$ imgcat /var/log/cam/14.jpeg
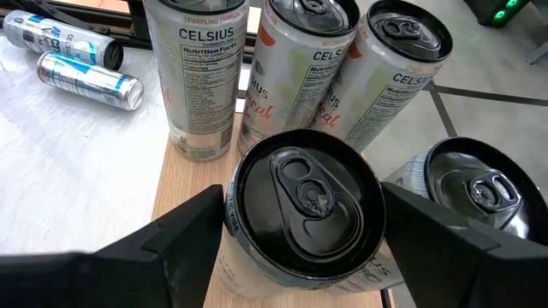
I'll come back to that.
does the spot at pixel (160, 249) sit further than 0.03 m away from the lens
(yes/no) Yes
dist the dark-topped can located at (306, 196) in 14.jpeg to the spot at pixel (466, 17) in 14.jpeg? approx 3.333 m
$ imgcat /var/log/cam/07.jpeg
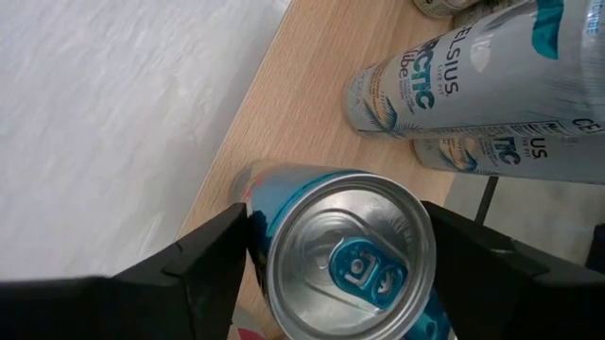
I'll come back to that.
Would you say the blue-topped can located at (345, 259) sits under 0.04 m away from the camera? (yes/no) No
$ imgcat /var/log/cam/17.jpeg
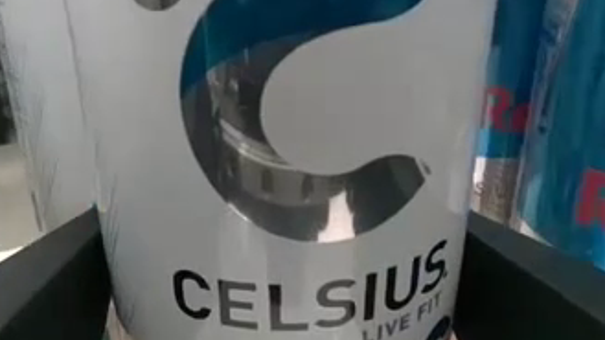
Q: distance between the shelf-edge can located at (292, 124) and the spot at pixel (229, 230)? Approximately 0.016 m.
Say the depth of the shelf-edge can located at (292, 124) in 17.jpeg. I'd say 0.066 m.
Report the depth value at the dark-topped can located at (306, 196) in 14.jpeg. It's roughly 0.100 m from the lens.
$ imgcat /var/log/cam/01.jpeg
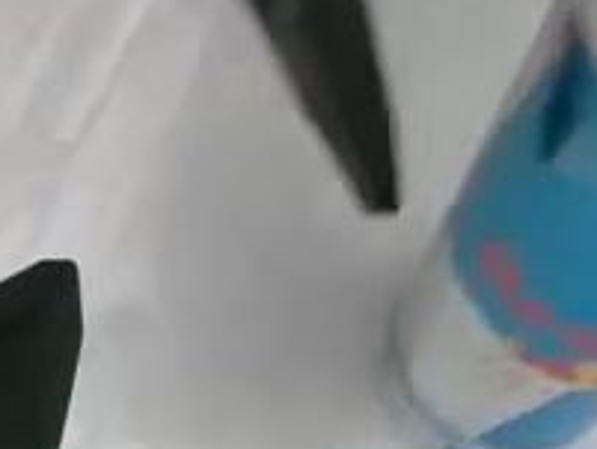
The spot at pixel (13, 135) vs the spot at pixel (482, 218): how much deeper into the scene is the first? 0.093 m.
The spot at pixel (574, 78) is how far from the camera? I'd say 0.141 m.
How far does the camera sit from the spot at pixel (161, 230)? Roughly 0.259 m.
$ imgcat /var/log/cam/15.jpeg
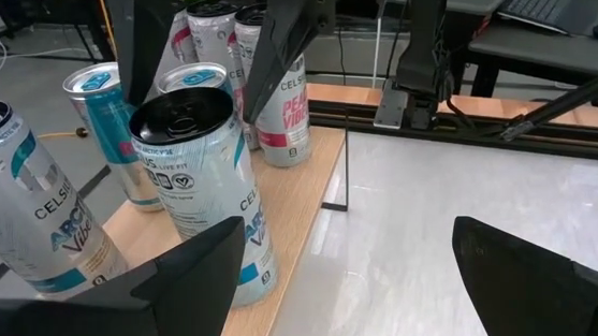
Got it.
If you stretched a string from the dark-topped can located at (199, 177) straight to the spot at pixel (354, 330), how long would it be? Approximately 0.296 m.
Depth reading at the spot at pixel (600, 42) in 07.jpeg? It's 0.092 m away.
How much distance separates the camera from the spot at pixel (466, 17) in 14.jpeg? The spot at pixel (466, 17) in 14.jpeg sits about 2.578 m away.
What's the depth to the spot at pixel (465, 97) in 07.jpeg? About 0.136 m from the camera.
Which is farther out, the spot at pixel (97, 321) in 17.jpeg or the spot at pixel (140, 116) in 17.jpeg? The spot at pixel (97, 321) in 17.jpeg sits farther back.
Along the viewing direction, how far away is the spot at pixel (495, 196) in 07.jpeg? Close to 1.661 m.
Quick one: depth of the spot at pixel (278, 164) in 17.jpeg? It's 0.068 m away.
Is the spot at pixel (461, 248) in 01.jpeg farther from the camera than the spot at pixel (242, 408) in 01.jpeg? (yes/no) No
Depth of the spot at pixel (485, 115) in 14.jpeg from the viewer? 1.905 m.
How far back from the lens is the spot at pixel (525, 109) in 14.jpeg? Roughly 2.030 m.
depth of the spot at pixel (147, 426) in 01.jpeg 0.233 m from the camera.
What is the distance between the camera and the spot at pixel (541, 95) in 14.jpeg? 2.165 m, roughly.
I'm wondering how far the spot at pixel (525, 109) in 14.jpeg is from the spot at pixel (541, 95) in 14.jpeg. They're about 0.312 m apart.
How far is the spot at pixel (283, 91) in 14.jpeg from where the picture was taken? Approximately 0.181 m.
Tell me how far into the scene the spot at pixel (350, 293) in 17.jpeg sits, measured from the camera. 0.077 m, roughly.
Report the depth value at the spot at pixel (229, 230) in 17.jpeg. Approximately 0.072 m.
